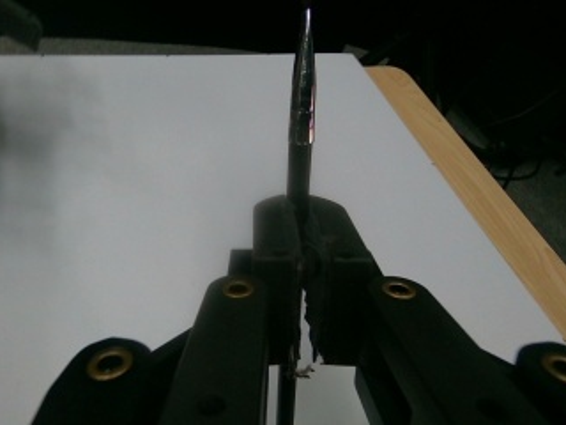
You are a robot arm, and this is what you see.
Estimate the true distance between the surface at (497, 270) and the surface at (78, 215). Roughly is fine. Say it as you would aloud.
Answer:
Thirty-six centimetres
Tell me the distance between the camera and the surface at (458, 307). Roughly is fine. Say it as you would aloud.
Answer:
Thirty-three centimetres
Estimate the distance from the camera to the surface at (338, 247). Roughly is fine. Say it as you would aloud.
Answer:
Eight centimetres
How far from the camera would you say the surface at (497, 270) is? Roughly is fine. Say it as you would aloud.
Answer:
Thirty-six centimetres
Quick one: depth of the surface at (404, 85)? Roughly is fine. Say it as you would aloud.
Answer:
Fifty-five centimetres
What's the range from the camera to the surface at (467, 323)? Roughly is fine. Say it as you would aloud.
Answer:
Thirty-two centimetres
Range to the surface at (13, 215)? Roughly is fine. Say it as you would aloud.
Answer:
Twenty-seven centimetres
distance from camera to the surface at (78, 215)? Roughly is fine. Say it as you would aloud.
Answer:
Twenty-eight centimetres
